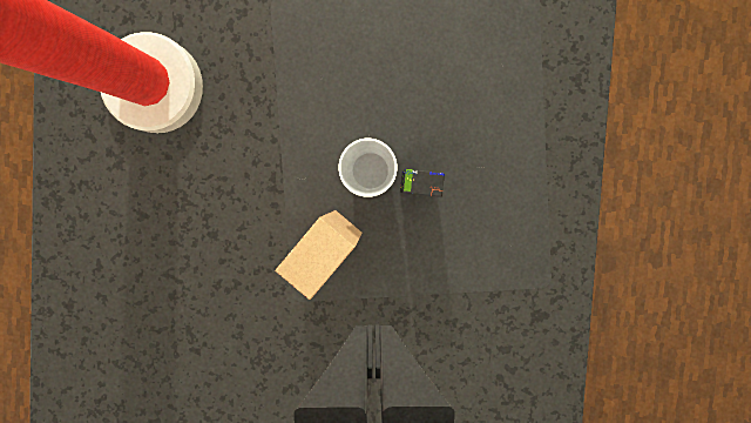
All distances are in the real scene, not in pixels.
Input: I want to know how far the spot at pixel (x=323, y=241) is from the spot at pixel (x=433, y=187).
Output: 9.9 cm
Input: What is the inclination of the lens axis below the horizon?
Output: 87 deg
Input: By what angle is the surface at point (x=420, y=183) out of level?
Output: 0 deg
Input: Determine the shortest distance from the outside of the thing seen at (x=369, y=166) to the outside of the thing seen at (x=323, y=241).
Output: 2.7 cm
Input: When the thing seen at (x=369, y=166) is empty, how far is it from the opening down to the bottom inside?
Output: 6.3 cm
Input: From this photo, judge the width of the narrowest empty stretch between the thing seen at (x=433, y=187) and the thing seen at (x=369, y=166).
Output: 0.7 cm
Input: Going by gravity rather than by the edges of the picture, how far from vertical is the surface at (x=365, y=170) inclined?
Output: 90 deg
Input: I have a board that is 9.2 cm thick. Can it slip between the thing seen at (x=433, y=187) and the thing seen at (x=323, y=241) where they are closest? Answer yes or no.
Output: no
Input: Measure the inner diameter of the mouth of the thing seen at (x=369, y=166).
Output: 4.4 cm
